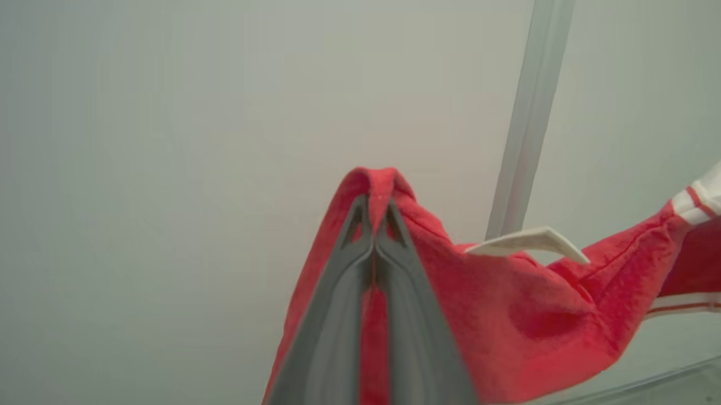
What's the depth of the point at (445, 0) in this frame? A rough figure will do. 32 cm
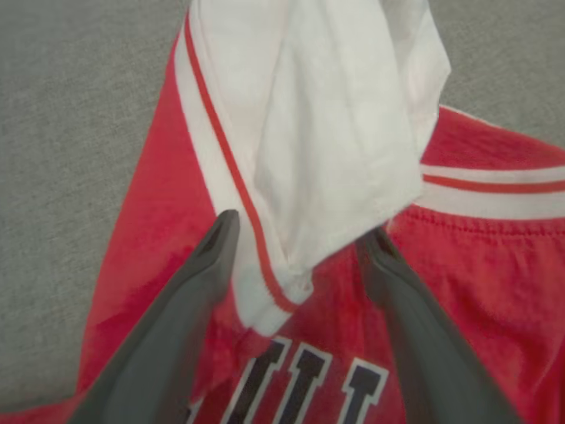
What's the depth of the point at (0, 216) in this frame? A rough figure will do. 11 cm
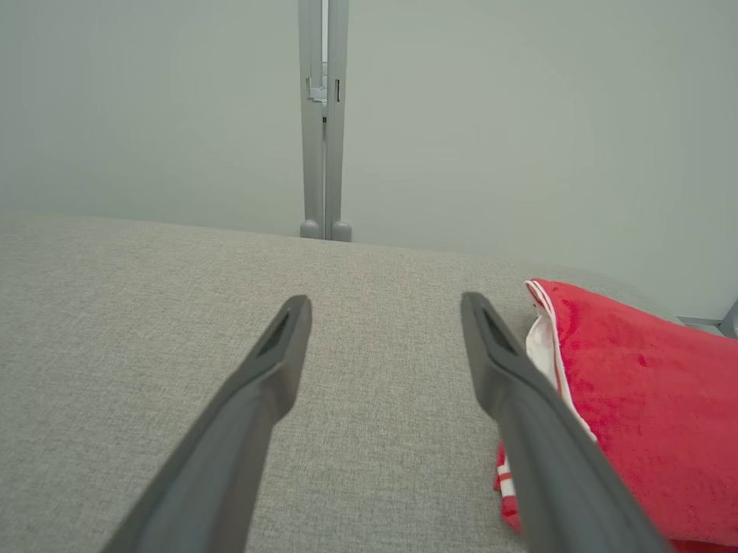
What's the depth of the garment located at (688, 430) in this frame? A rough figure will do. 17 cm
